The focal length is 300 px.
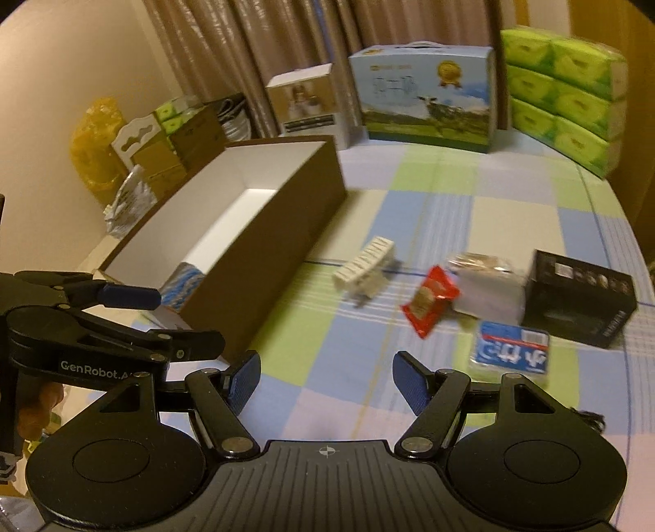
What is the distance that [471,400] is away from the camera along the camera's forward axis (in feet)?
0.266

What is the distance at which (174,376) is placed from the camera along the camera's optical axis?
0.351 meters

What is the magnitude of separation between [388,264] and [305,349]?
150mm

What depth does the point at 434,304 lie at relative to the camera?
30.1 centimetres

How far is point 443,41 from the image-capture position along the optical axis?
96.2 centimetres

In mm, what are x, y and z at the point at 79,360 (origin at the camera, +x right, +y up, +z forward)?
(-107, -33, 98)

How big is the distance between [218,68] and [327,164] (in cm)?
156.9

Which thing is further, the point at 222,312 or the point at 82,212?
the point at 82,212

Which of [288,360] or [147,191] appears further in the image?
[147,191]

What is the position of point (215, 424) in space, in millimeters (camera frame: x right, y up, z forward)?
(-26, -34, 64)

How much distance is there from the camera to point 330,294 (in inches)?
15.13

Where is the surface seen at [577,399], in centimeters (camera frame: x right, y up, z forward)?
(25.0, -11.6, 21.2)

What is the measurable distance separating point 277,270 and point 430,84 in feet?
1.412

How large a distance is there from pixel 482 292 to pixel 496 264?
0.145 ft

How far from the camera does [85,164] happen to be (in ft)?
3.543

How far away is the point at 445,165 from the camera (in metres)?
0.499

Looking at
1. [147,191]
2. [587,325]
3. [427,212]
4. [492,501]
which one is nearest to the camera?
[492,501]

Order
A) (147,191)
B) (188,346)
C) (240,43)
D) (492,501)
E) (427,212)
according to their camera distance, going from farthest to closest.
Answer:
(240,43), (147,191), (427,212), (188,346), (492,501)

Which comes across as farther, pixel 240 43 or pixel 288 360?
pixel 240 43

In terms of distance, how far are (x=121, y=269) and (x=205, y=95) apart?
1.709 m

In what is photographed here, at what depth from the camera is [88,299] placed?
0.185 metres

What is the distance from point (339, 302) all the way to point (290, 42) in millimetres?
1484

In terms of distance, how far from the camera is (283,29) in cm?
113.3
